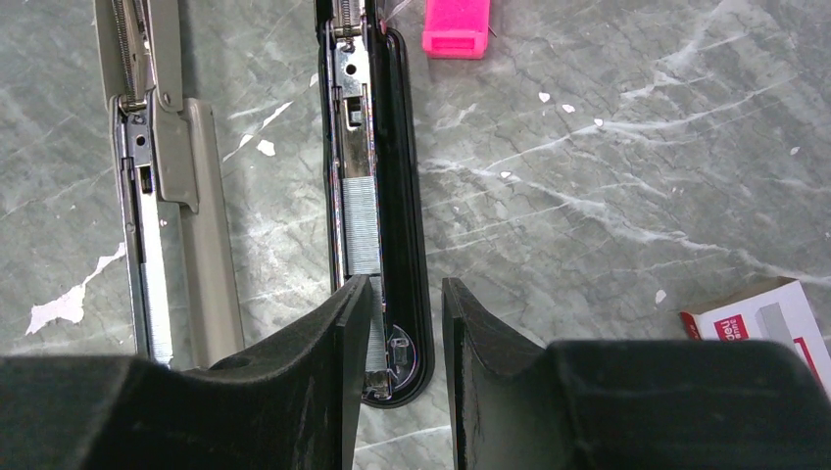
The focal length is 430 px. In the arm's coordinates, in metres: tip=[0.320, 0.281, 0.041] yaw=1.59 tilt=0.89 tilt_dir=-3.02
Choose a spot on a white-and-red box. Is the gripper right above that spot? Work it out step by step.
White-and-red box: pixel (765, 312)
Spot straight below the gripper: (413, 281)
Offset right in the image ≈ 0.129 m
Offset up in the image ≈ -0.010 m
Image right, in the arm's axes = (cos(yaw), sin(yaw)) = (cos(1.59), sin(1.59)) = (-0.019, 1.000)
Image up, in the arm's axes = (-sin(yaw), cos(yaw)) = (-1.000, -0.019)
Move = offset right × image right + offset up × image up = 0.129 × (-0.019, 1.000) + (-0.010) × (-1.000, -0.019) = (0.008, 0.129) m
Goal = tip + move = (0.320, 0.281) + (0.008, 0.129) = (0.328, 0.410) m
Distance to move = √(0.008² + 0.129²) = 0.129 m
Lined up (within 0.02 m)? 0.129 ≥ 0.02, so no
